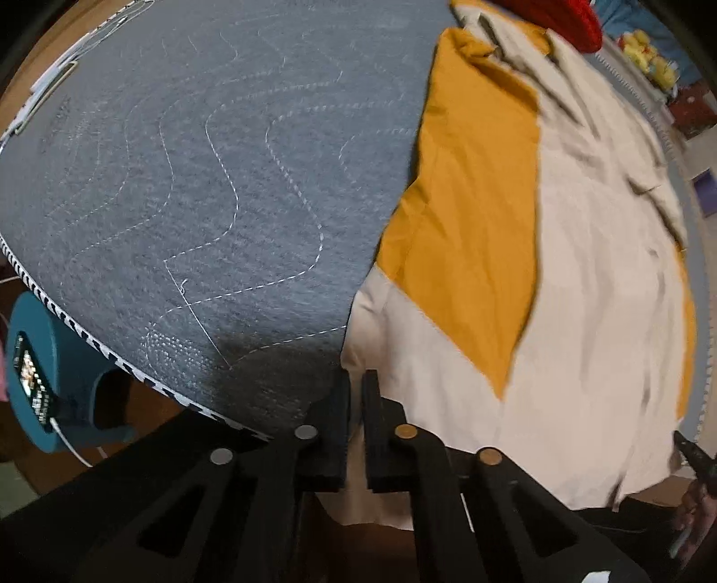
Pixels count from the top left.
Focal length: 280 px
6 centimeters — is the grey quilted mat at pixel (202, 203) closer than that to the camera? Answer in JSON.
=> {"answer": false}
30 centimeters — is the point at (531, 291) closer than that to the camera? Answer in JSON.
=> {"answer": true}
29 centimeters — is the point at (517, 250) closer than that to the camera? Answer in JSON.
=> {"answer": true}
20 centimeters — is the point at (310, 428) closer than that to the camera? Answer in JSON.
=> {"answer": true}
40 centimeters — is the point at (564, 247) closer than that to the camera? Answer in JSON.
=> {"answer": true}
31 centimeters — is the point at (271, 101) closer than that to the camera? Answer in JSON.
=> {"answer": true}
